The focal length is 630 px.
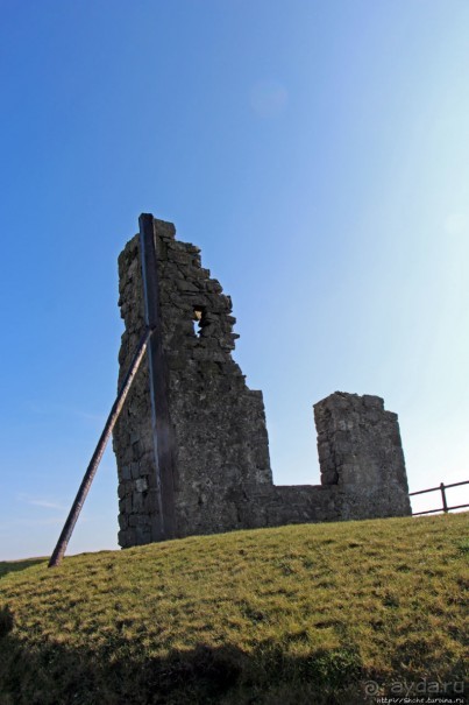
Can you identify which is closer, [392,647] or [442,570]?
[392,647]

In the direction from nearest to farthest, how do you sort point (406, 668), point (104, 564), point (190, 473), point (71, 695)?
1. point (406, 668)
2. point (71, 695)
3. point (104, 564)
4. point (190, 473)

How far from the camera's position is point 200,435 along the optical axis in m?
11.6

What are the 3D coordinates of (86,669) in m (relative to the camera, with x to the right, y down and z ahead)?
(-1.38, 2.97, 5.86)

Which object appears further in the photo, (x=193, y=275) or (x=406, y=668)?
(x=193, y=275)

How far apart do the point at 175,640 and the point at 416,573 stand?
2475 millimetres

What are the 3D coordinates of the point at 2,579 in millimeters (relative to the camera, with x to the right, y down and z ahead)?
(-3466, 3397, 9359)

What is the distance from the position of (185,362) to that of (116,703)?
7235 millimetres

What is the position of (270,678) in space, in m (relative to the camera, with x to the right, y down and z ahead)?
(0.29, 2.62, 5.03)

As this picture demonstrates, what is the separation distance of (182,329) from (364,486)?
5.55 m

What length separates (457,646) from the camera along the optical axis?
482 centimetres

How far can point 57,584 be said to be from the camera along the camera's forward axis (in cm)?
836

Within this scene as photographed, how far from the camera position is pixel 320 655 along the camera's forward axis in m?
5.04

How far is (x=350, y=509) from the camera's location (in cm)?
1353

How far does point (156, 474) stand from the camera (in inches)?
440

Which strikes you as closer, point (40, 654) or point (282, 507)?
point (40, 654)

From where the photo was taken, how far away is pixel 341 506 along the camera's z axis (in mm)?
13398

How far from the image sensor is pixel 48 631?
6.79 m

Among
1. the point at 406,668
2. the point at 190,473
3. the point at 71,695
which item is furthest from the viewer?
the point at 190,473

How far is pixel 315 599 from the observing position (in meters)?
6.02

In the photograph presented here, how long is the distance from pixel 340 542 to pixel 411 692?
3.44 meters

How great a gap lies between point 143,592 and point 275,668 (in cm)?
253

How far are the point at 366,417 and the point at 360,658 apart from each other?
1008 centimetres
